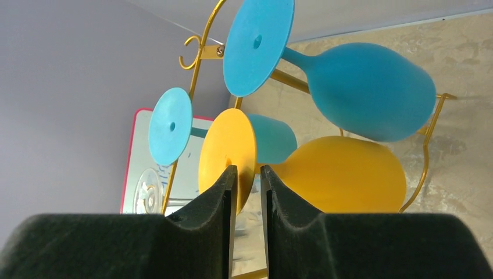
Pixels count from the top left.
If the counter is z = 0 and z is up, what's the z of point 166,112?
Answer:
34.2 cm
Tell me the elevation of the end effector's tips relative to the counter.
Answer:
33.5 cm
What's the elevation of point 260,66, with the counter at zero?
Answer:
33.8 cm
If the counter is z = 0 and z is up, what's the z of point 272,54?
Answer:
33.8 cm
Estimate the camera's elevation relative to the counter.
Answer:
43.0 cm
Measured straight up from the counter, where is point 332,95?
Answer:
26.6 cm
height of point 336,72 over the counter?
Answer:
27.1 cm
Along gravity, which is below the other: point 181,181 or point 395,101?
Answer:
Point 181,181
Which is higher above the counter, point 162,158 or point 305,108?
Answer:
Point 162,158
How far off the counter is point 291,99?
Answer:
0.0 cm
